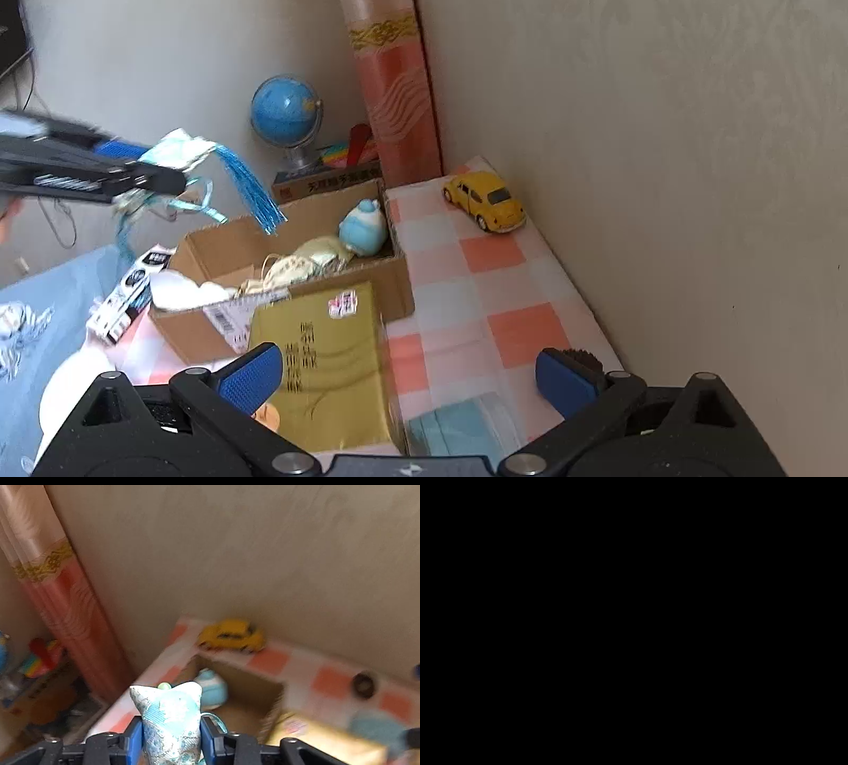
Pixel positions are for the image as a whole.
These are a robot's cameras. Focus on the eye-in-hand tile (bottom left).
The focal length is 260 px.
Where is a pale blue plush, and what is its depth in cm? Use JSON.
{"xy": [210, 690], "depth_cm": 32.8}
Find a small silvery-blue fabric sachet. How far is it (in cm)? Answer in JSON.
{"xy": [170, 727], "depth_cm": 13.0}
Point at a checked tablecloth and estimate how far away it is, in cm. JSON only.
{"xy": [328, 678], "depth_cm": 34.1}
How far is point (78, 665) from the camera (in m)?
0.893
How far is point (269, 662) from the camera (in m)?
0.397
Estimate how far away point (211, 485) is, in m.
0.312
